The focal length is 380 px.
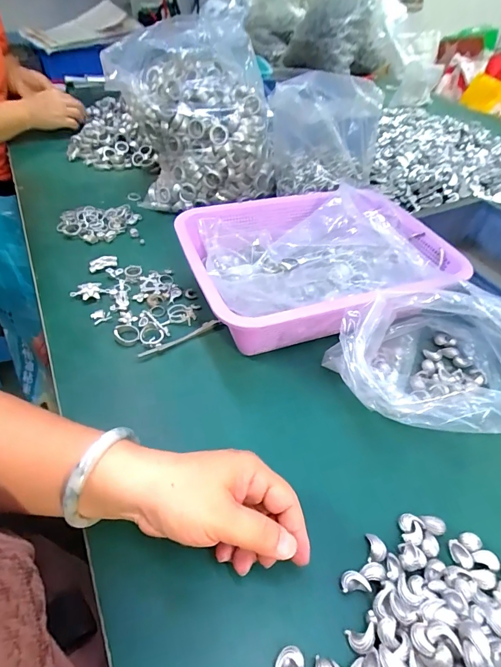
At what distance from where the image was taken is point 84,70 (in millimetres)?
1031

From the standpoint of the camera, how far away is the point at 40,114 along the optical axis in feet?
2.597

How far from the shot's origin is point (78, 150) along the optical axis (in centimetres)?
74.6

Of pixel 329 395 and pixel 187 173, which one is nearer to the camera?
pixel 329 395

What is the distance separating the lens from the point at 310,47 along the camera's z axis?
3.862ft

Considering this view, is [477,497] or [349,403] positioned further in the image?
[349,403]

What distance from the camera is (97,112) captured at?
0.862m

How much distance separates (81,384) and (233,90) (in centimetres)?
49.2

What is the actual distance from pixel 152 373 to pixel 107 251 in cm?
23.0

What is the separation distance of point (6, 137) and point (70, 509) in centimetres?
77.1

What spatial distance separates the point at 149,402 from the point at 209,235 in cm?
22.6

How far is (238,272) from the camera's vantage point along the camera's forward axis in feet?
1.508

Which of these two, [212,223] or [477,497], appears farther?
[212,223]

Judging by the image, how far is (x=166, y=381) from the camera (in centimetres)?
39.6

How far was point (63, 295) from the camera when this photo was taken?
0.471 meters

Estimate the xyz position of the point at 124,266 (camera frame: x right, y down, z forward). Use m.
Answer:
(-0.172, -0.091, 0.520)

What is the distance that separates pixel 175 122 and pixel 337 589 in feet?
1.897

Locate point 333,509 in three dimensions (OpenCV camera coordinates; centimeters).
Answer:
(6.8, 14.5, 31.3)

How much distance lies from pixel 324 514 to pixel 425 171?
69.8 cm

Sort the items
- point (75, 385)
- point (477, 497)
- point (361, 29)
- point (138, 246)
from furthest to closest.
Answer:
point (361, 29)
point (138, 246)
point (75, 385)
point (477, 497)

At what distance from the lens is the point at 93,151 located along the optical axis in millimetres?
752

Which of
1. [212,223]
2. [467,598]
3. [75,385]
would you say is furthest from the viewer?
[212,223]

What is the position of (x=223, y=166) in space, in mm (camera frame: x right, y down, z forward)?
(-40, -246, 558)
